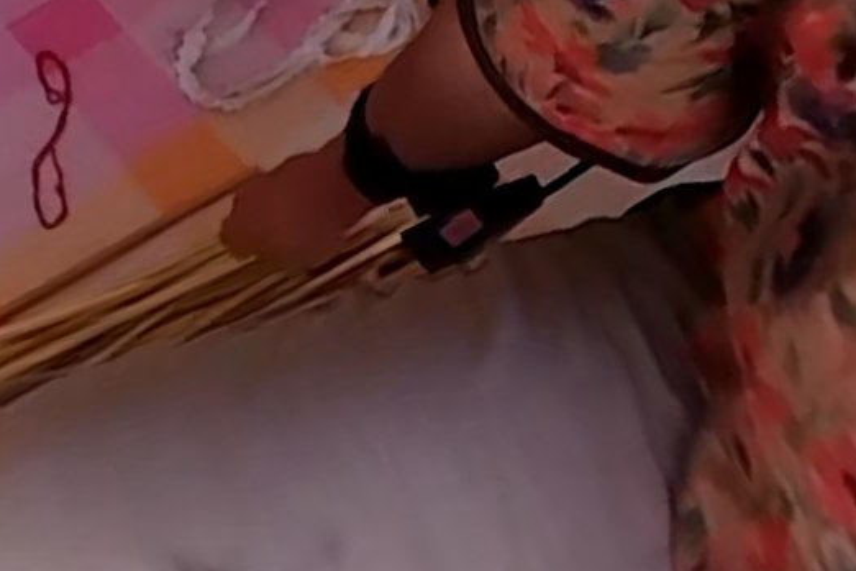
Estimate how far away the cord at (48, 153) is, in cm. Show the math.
Opposite edges: (53, 51), (48, 229)
Physical size ≈ 14.4 cm
Size in the image = √((53 - 48)² + (229 - 51)²) = 178 px
Focal length ≈ 1150 px
Distance from the camera = focal length × physical size / size in the image = 1150 × 14.4 / 178 = 93.0 cm
